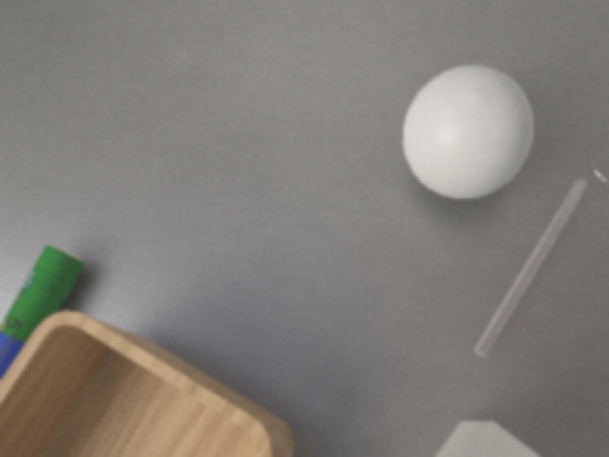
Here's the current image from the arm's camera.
**Question:** How far back from the lens is the ball at (467, 132) (m)?
**Answer:** 0.162 metres.

**Question:** Compute the depth of the spot at (81, 210) in camera coordinates. (in m)
**Answer:** 0.216 metres.

**Question:** the spot at (402, 54) vs the battery at (30, 308), which is further away
**Answer:** The spot at (402, 54).

**Question:** the camera and the spot at (88, 409) less than 0.3 metres apart? (Y/N)
**Answer:** Y.

